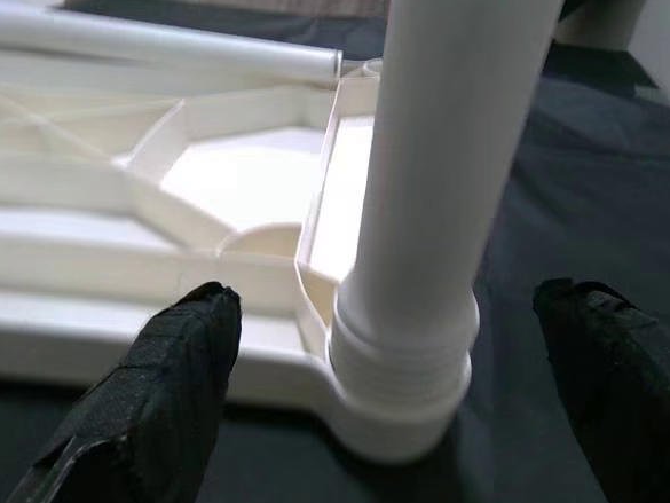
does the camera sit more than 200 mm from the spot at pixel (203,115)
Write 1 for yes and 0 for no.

1

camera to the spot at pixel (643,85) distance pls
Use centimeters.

~51.6 cm.

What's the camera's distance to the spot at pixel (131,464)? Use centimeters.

~5.8 cm.

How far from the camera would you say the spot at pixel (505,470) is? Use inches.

~6.4 in.

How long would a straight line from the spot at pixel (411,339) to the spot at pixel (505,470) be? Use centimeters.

~6.3 cm.

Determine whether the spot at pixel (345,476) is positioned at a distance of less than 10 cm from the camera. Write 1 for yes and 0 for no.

0

